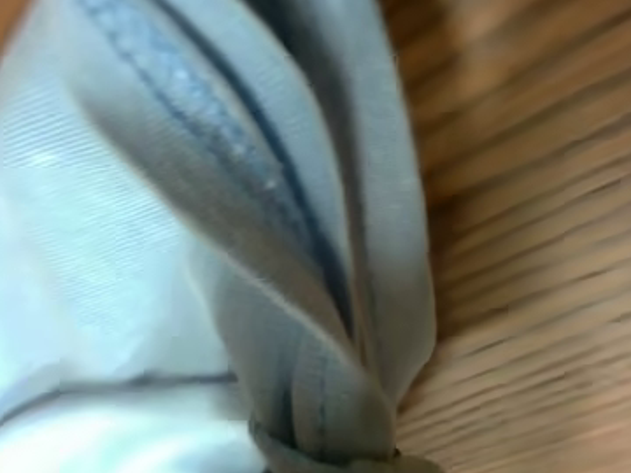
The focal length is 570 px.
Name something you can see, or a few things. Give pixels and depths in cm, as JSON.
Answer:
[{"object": "hem", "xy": [340, 452], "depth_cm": 8.6}]

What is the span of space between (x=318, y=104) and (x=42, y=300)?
10.1 centimetres

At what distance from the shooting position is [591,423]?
0.482 feet

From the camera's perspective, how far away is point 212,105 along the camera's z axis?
0.390 ft

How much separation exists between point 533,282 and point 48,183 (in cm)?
11.9

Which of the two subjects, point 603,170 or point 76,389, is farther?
point 76,389

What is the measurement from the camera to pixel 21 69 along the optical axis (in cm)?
13.2

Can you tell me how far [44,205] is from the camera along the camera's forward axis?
5.71 inches

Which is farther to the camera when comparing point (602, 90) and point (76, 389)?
point (76, 389)

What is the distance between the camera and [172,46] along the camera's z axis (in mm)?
116

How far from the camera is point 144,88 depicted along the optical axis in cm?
12.3

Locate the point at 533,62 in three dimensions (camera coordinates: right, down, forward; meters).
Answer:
(0.042, -0.033, 0.108)

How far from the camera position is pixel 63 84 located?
130 millimetres

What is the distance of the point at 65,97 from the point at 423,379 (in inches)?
4.45

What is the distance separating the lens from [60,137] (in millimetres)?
136

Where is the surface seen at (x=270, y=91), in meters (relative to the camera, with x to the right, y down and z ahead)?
(-0.009, -0.029, 0.114)

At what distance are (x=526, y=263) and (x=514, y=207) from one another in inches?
0.58

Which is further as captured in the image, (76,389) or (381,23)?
(76,389)
